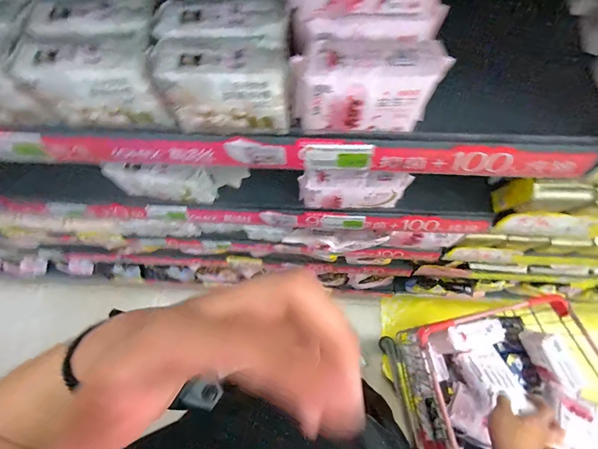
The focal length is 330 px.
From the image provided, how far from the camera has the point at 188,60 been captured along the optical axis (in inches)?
12.23

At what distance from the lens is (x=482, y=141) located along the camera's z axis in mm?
384

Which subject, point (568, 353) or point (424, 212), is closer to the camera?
point (424, 212)

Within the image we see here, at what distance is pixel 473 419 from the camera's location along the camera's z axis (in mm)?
699

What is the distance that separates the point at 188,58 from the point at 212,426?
14.06 inches

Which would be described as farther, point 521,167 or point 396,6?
point 521,167

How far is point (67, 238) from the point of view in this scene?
0.873 metres

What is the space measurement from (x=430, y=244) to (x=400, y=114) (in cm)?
45.5

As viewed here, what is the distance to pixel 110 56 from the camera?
0.318 m

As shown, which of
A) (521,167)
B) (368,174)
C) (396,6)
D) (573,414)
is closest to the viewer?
(396,6)

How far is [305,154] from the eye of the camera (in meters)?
0.399

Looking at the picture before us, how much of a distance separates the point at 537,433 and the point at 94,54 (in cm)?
77.7

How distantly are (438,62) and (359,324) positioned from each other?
130.1 cm

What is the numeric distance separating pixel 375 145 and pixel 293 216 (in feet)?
0.886

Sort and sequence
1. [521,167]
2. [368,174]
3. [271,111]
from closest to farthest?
[271,111] < [521,167] < [368,174]

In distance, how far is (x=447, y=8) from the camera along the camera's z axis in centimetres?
32.5

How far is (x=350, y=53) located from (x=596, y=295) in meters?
1.301

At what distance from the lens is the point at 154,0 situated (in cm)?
33.8

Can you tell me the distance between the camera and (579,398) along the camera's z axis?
688 millimetres

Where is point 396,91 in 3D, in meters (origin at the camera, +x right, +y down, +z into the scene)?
(0.095, -0.129, 0.316)

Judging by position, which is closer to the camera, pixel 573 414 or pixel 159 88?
pixel 159 88

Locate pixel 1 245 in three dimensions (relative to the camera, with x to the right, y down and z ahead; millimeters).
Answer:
(-1010, 72, 1110)

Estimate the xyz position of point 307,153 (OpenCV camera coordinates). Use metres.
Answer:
(0.010, -0.087, 0.397)
